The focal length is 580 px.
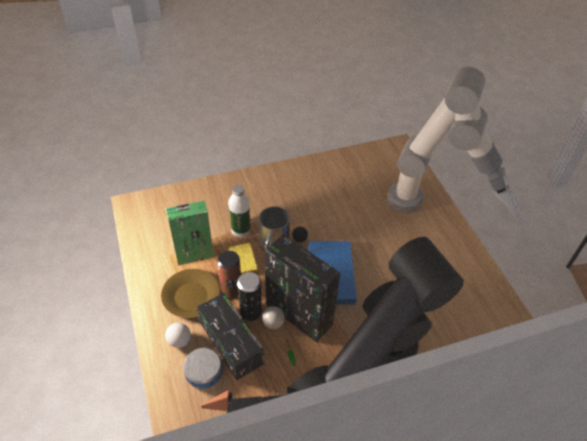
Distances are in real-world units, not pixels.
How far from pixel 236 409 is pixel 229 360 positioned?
0.154 metres

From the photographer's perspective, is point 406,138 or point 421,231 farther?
point 406,138

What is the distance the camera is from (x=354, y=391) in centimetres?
65.8

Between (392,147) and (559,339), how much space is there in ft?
3.664

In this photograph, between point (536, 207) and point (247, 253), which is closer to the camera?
point (247, 253)

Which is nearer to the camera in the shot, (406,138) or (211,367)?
(211,367)

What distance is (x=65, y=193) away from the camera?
8.280 ft

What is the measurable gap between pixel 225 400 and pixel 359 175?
0.817 meters

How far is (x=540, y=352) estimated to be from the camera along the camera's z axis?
0.769 meters

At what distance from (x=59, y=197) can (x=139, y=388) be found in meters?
0.996

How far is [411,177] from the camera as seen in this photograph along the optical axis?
154.3cm

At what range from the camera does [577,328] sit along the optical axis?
74.5cm

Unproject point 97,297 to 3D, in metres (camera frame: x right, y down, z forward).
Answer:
(-0.739, 0.289, 2.183)

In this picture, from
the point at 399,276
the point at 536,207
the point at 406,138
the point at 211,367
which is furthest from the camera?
the point at 536,207

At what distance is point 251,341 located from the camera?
127.7cm

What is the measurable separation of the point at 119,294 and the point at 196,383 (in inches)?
41.13

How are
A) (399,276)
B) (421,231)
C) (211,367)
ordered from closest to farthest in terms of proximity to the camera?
(399,276)
(211,367)
(421,231)

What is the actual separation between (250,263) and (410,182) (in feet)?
1.577

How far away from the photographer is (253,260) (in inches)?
58.08

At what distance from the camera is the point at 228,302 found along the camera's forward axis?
134.0 centimetres

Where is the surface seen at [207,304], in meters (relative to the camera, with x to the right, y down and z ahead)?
(-0.198, 0.194, 1.336)

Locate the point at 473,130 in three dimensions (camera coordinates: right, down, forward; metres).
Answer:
(0.413, -0.207, 1.325)

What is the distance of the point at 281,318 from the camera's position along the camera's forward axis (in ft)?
4.419
